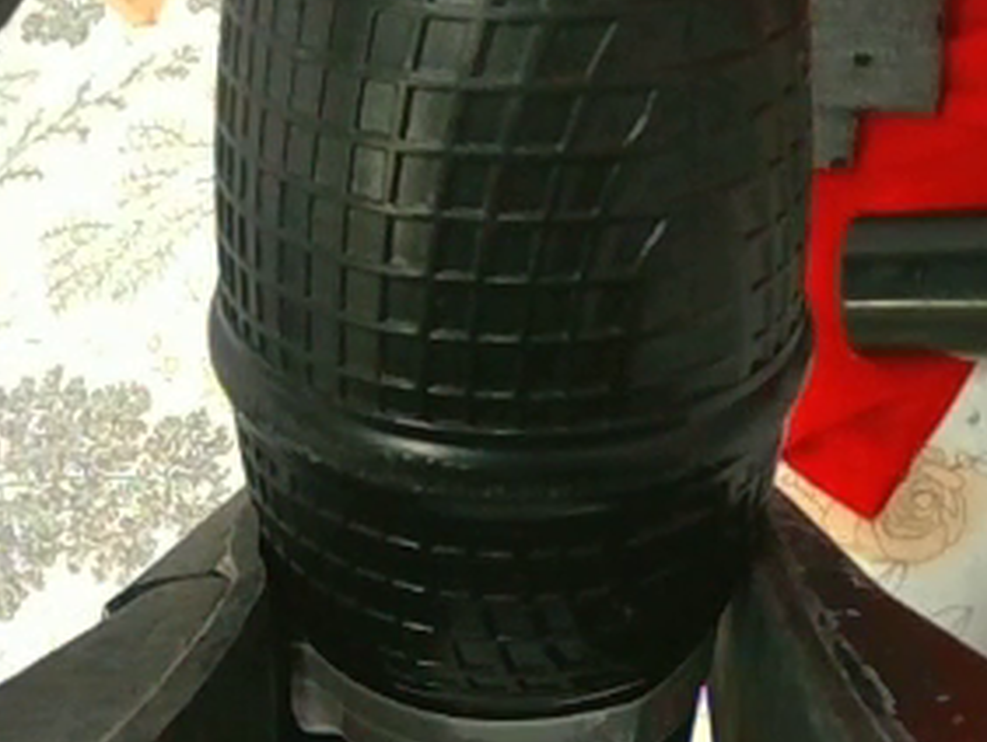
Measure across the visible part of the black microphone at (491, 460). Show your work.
True size ≈ 3.8 cm
Endpoints: (244, 456), (773, 465)
Size in the image = √((773 − 244)² + (465 − 456)²) = 529 px
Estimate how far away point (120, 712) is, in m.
0.09
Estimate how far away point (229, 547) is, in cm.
11.9
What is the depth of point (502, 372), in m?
0.10
